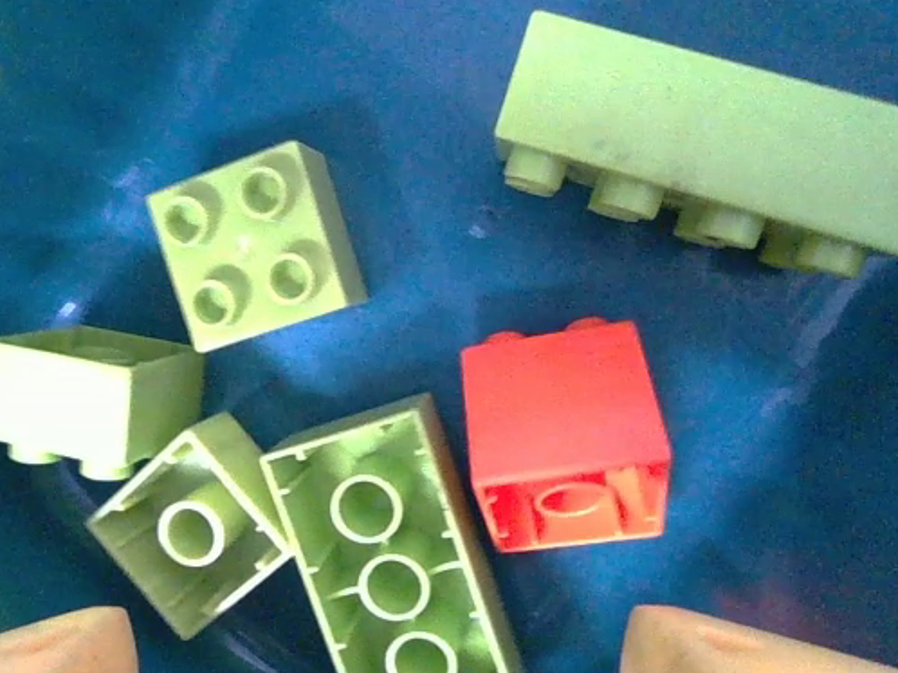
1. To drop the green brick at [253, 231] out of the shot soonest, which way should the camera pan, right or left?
right
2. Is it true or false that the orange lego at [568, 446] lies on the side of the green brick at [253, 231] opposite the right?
false
